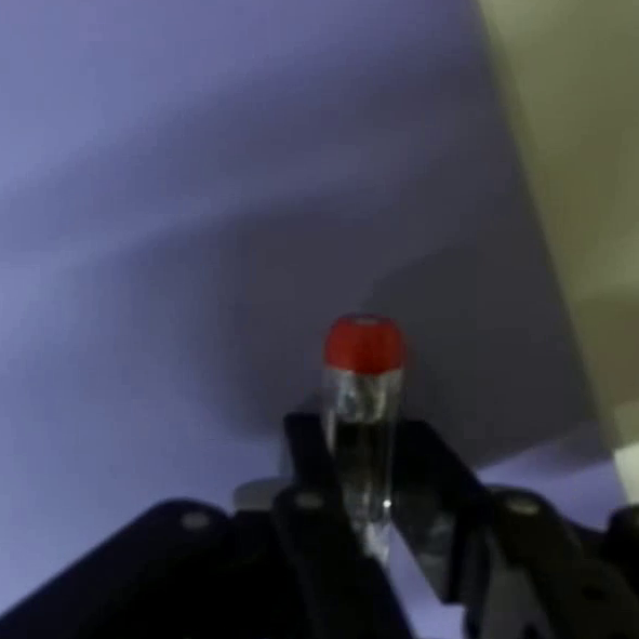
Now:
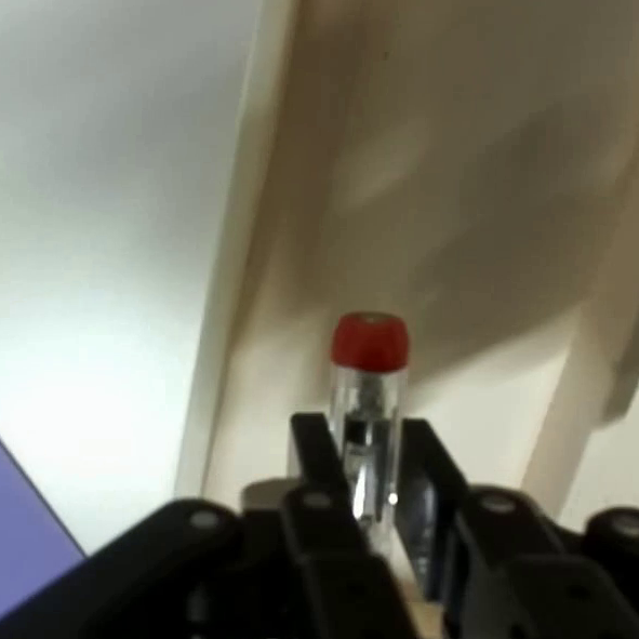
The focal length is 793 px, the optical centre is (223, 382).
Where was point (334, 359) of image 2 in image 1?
moved
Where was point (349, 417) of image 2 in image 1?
moved
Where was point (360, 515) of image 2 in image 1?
moved
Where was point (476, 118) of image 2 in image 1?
out of view
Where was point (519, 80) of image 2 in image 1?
out of view
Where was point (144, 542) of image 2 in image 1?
on the gripper
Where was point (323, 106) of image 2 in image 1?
out of view
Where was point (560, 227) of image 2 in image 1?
out of view
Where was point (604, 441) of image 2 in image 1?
out of view
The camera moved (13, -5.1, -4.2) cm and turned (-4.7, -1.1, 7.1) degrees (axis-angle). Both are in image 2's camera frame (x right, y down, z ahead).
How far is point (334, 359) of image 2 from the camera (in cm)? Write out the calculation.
Same point in image 1: it moved, so can't triangulate
Depth ≈ 16.3 cm
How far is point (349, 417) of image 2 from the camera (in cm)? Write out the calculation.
Same point in image 1: it moved, so can't triangulate
Depth ≈ 15.9 cm
